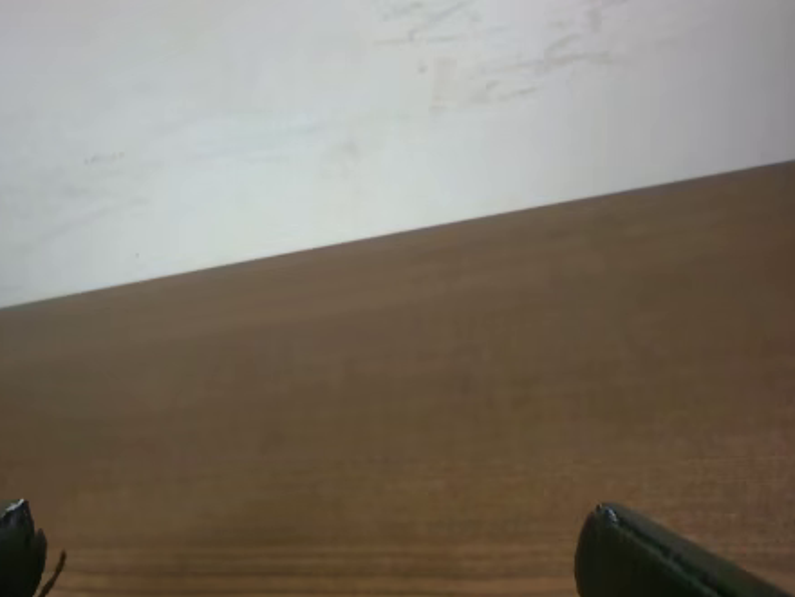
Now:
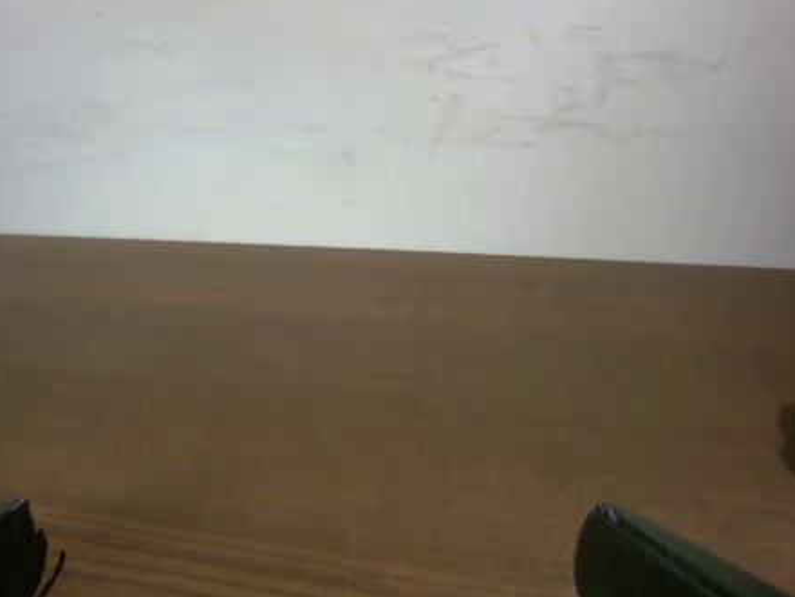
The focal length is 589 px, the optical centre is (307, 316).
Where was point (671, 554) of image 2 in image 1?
on the gripper
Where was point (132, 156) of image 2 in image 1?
[146, 198]
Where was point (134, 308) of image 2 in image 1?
[176, 342]
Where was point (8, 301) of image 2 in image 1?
[60, 361]
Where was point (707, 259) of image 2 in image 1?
[749, 161]
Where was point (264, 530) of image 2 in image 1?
[333, 534]
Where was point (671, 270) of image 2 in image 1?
[711, 182]
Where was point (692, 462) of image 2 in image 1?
[768, 378]
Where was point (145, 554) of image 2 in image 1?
[223, 578]
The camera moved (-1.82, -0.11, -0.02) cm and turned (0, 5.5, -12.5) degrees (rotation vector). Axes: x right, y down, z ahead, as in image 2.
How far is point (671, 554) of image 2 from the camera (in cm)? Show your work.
Match in image 1: it moves with the camera, so can't triangulate
Depth by eye ≈ 7.3 cm
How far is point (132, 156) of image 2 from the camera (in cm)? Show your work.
Match in image 1: (146, 198)
Lens distortion: small
With the camera's turn undone = (146, 198) rotated by (0, -5.5, 12.5) degrees = (115, 155)
Shift in x = 115 − 132 = -17 px
Pixels from centre = 115 − 307 = -192 px
Depth = (focal length × move right − pixels from centre × move ahead) / shift = (589 × (-1.82) − (-192) × (-0.02)) / (-17) = (-1071.98 − 3.84) / (-17) = -1075.82 / (-17) = 63.3 cm
